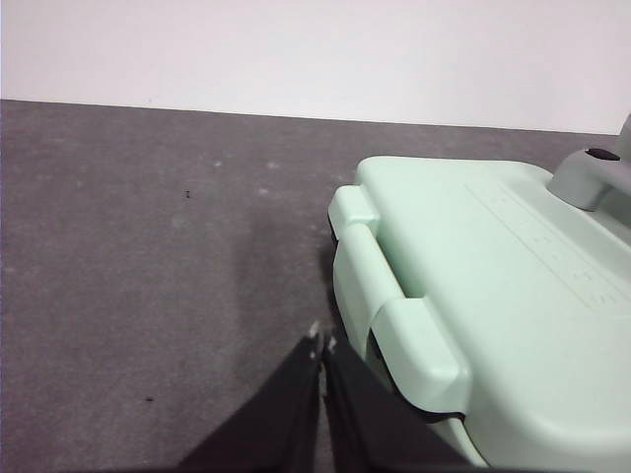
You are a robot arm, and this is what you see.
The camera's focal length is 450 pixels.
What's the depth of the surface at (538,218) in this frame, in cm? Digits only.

28.7

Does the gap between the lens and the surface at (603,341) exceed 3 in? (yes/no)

Yes

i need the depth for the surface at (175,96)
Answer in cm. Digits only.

65.7

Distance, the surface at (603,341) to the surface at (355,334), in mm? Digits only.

118

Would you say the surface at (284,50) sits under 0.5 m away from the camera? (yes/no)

No

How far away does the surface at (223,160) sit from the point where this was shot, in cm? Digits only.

52.8

